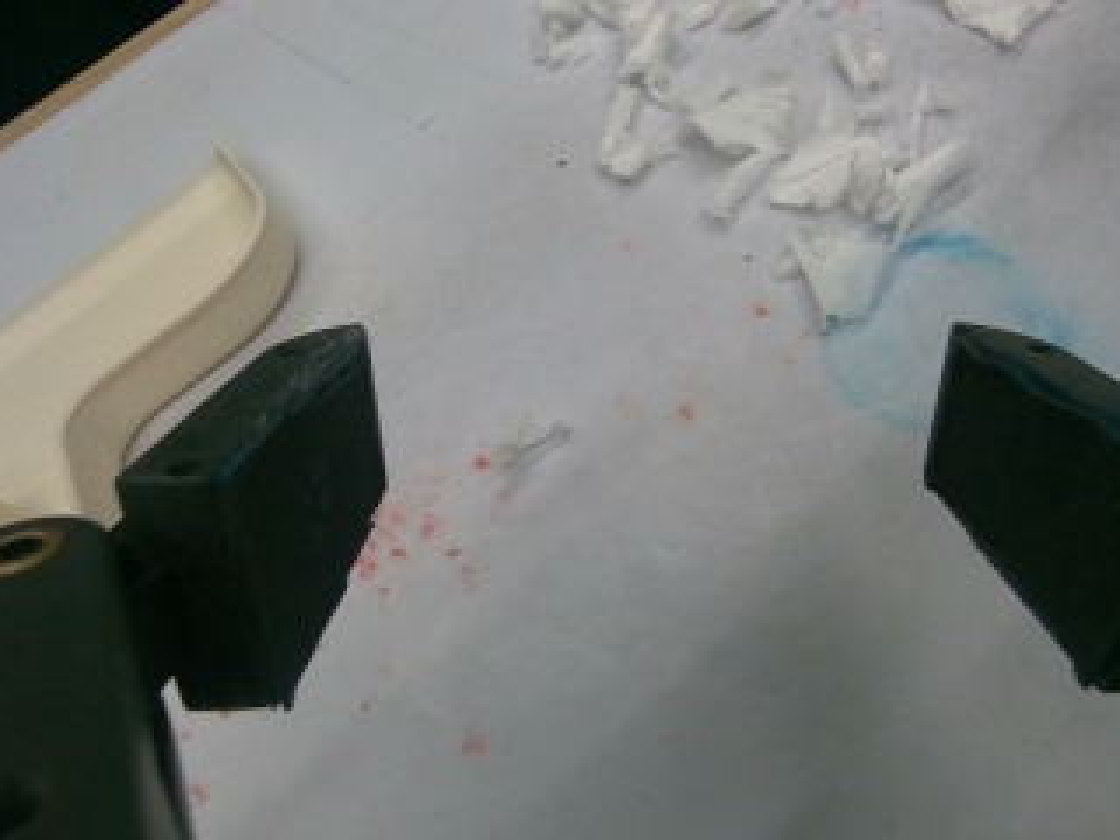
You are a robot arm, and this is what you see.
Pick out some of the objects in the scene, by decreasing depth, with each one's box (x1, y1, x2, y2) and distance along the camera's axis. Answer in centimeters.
white crumpled paper piece: [546, 38, 595, 70]; 24.9 cm
white crumpled paper piece: [616, 7, 676, 80]; 23.7 cm
white crumpled paper piece: [598, 84, 640, 168]; 22.1 cm
white crumpled paper piece: [648, 63, 735, 112]; 21.7 cm
white crumpled paper piece: [606, 133, 676, 182]; 20.7 cm
white crumpled paper piece: [830, 32, 892, 94]; 19.9 cm
white crumpled paper piece: [690, 84, 791, 158]; 19.9 cm
white crumpled paper piece: [816, 88, 858, 133]; 19.2 cm
white crumpled paper piece: [704, 150, 777, 220]; 18.9 cm
white crumpled paper piece: [910, 77, 952, 161]; 18.6 cm
white crumpled paper piece: [766, 133, 861, 210]; 18.3 cm
white crumpled paper piece: [844, 140, 896, 217]; 17.4 cm
white crumpled paper piece: [875, 140, 970, 248]; 16.9 cm
white crumpled paper piece: [791, 231, 889, 332]; 16.4 cm

